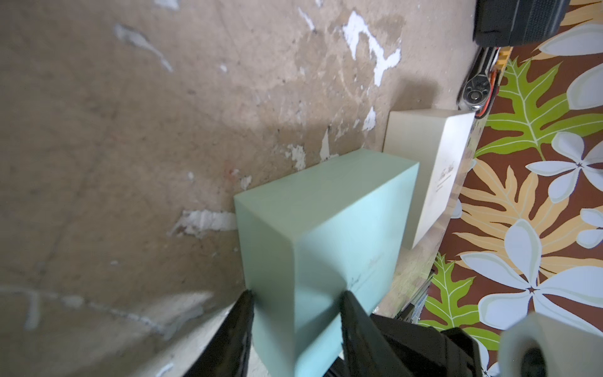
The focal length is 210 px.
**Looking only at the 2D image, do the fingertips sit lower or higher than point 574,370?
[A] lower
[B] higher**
B

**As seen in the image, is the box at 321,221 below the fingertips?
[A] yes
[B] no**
B

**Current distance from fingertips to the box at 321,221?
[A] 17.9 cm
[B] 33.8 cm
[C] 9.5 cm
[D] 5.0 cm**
D

